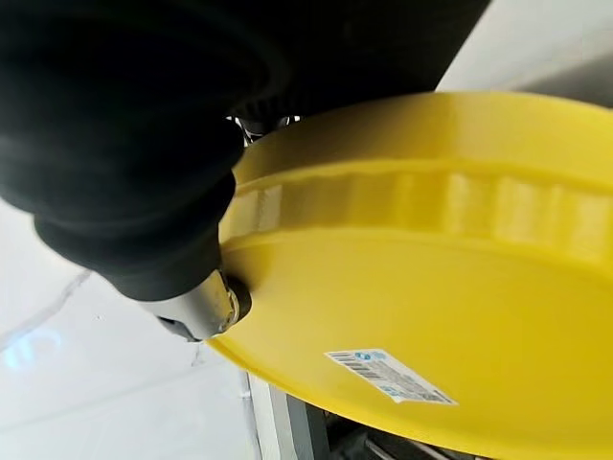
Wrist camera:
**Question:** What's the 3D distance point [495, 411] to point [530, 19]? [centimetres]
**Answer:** about 17.0 cm

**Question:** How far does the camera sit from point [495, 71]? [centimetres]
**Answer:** about 11.3 cm

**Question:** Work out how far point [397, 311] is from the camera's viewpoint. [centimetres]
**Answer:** about 10.5 cm

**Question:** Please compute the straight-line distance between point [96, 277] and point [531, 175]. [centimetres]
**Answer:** about 36.8 cm

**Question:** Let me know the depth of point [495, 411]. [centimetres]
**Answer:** about 15.6 cm

